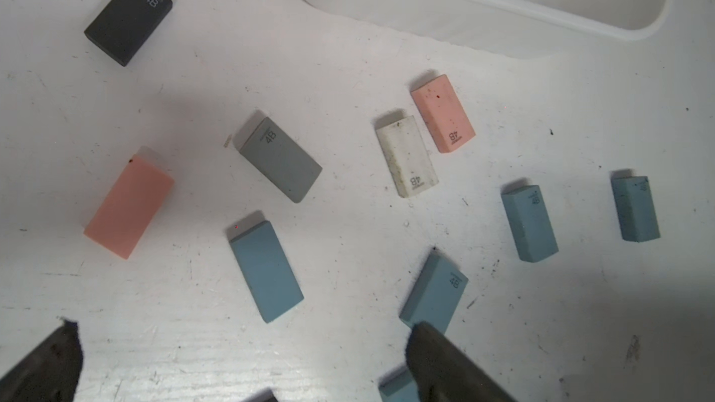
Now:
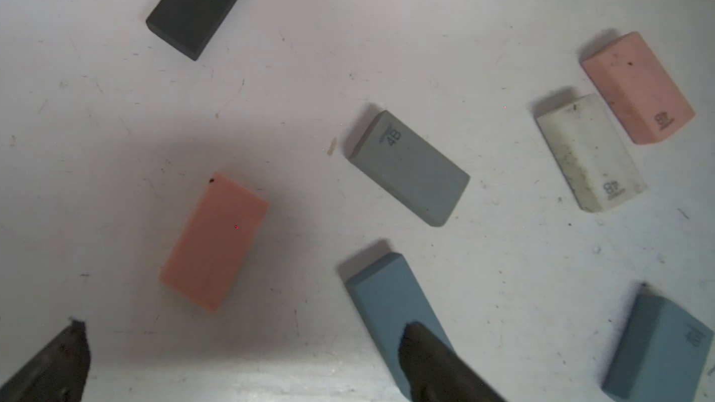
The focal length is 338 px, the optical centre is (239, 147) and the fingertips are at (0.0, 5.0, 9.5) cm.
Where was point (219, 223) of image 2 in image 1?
[134, 193]
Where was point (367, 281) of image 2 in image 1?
[241, 240]
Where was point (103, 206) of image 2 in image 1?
[41, 177]
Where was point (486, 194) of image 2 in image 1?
[336, 182]
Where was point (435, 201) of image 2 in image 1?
[296, 184]
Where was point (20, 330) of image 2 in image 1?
out of view
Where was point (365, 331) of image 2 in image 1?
[241, 276]
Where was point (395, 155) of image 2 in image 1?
[270, 150]
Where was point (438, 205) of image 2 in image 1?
[298, 187]
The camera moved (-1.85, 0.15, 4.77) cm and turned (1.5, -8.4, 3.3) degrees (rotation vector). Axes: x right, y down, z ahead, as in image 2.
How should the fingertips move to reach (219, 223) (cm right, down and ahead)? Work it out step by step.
In image 1: (134, 193)
Lens distortion: small
With the camera's turn undone = (134, 193) rotated by (-1.5, 8.4, -3.3) degrees = (189, 205)
Shift in x = 189 - 219 = -30 px
Pixels from centre = 189 - 239 = -50 px
Depth = (focal length * move right - pixels from centre * move ahead) / shift = (338 * (-1.85) - (-50) * 4.77) / (-30) = (-625.3 - (-238.5)) / (-30) = -386.8 / (-30) = 12.9 cm
Right of the camera: about -0.8 cm
Down from the camera: about 2.7 cm
Offset = (right, down, depth) - fingertips = (-0.8, 2.7, 12.9) - (0.0, 5.0, 9.5) = (-0.8, -2.3, 3.4) cm
Between the fingers? no
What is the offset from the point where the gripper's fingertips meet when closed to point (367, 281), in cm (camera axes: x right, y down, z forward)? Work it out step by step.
In image 1: (241, 240)
Lens distortion: small
With the camera's turn undone = (241, 240) rotated by (-1.5, 8.4, -3.3) degrees = (297, 249)
Shift in x = 297 - 367 = -70 px
Pixels from centre = 297 - 239 = 58 px
Depth = (focal length * move right - pixels from centre * move ahead) / shift = (338 * (-1.85) - 58 * 4.77) / (-70) = (-625.3 - 276.66) / (-70) = -901.96 / (-70) = 12.9 cm
Right of the camera: about 4.9 cm
Down from the camera: about 4.8 cm
Offset = (right, down, depth) - fingertips = (4.9, 4.8, 12.9) - (0.0, 5.0, 9.5) = (4.9, -0.2, 3.4) cm
Between the fingers? no
